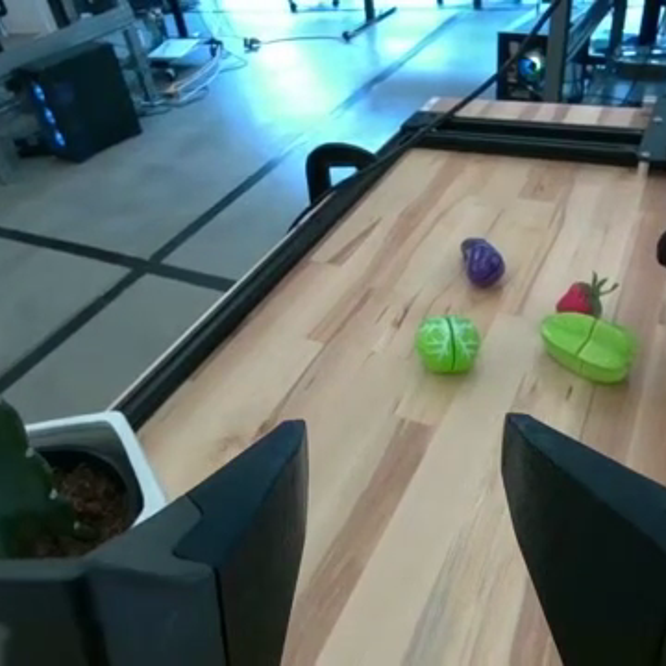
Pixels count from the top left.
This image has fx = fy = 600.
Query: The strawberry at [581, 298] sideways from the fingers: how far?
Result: right: 19.0 cm
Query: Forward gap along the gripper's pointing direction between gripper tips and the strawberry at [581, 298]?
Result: 39.8 cm
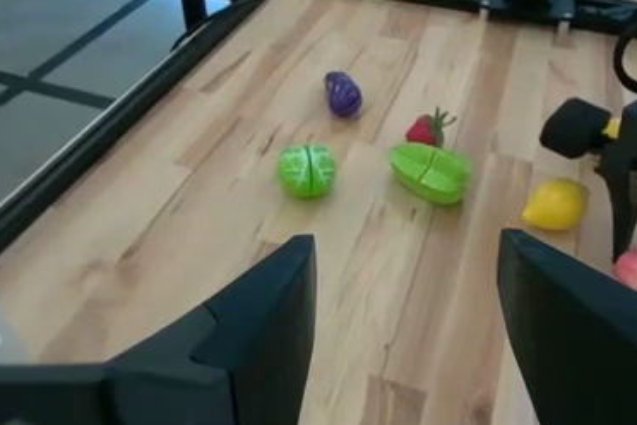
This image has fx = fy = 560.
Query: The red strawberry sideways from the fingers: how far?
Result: right: 5.8 cm
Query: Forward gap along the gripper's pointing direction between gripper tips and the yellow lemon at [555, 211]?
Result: 31.5 cm
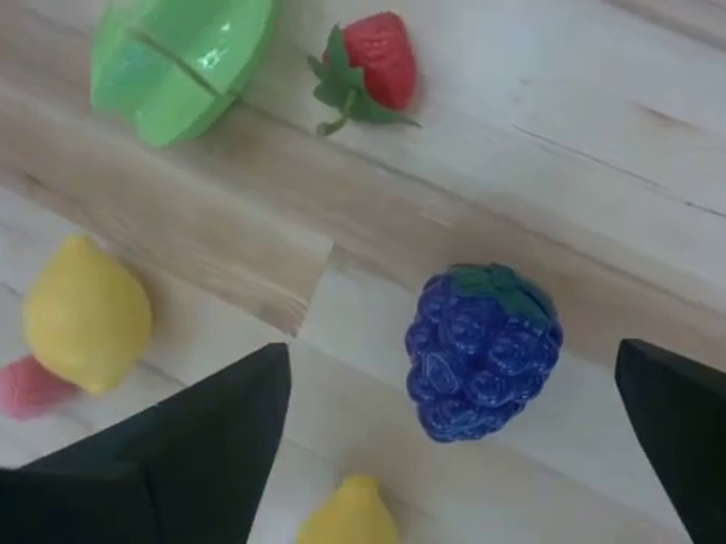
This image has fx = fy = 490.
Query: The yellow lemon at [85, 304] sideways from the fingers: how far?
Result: left: 13.1 cm
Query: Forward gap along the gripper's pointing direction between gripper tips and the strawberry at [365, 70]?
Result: 6.8 cm
